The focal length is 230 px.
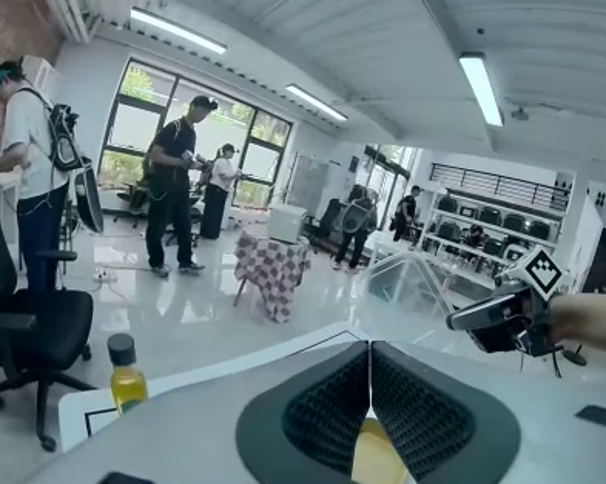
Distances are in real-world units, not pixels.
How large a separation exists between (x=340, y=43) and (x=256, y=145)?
11.877 ft

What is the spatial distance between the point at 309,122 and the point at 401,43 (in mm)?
3752

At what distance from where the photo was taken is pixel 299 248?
2.174 metres

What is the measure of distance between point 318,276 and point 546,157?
4453mm

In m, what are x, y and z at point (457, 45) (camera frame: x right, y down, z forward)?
(1.296, -1.863, 1.425)

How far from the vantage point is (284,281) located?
217.2cm

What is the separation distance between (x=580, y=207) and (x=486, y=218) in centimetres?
166.4

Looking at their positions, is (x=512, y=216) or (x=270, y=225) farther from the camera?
(x=512, y=216)

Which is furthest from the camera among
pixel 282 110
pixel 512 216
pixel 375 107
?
pixel 282 110

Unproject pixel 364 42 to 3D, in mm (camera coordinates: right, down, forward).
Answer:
(576, -2359, 2157)

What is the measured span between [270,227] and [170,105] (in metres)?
4.205

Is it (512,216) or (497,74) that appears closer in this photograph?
(497,74)

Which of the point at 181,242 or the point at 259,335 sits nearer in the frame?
the point at 259,335

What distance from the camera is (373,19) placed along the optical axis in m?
1.721

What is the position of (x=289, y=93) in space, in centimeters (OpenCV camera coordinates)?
(-45.2, -325.7, 473.0)

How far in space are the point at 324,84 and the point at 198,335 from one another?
3660 millimetres

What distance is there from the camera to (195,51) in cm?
367.1

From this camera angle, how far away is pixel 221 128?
5.050m

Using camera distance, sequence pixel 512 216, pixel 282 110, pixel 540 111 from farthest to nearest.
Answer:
pixel 282 110 → pixel 512 216 → pixel 540 111

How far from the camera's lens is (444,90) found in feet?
7.932

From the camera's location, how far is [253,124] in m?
5.387

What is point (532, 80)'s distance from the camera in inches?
53.73

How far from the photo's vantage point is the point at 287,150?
5706 millimetres
